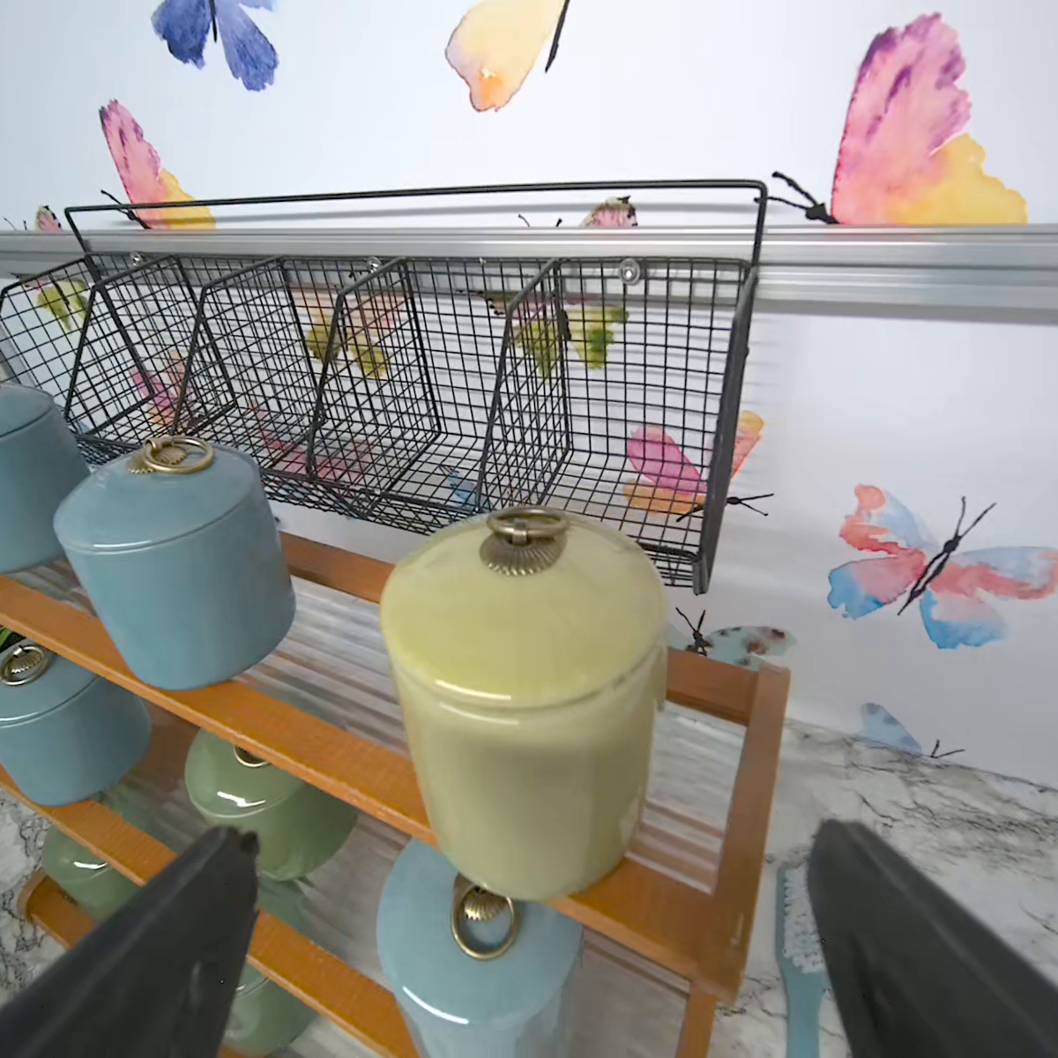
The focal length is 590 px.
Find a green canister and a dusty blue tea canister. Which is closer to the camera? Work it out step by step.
Green canister: at (246, 795), depth ≈ 28.6 cm
Dusty blue tea canister: at (64, 729), depth ≈ 34.1 cm
Depths: 28.6 < 34.1
Closer to the camera: green canister
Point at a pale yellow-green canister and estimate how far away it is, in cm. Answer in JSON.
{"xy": [523, 611], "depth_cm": 14.7}
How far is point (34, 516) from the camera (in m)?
0.32
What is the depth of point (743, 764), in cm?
21.1
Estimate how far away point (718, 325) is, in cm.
37.9
